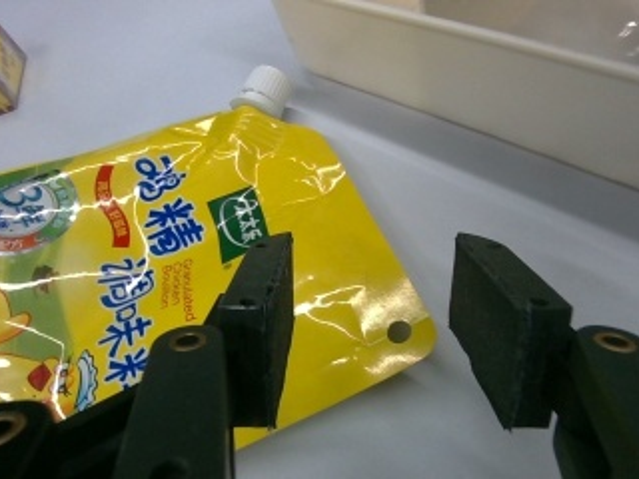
The picture puts the white screw cap at (260, 88) at a depth of 18.2 cm.
Between the spot at pixel (416, 458) and the spot at pixel (12, 218), the more distant from the lens is the spot at pixel (12, 218).
The range from the camera to the spot at pixel (148, 22) is 27.8 cm.
With the spot at pixel (266, 228) set to zero depth, the spot at pixel (560, 22) sits at 3.3 cm.
Between the white screw cap at (260, 88) and the spot at pixel (148, 22), the distance is 14.8 cm.
The distance from the camera to the spot at pixel (430, 250) is 14.7 cm.
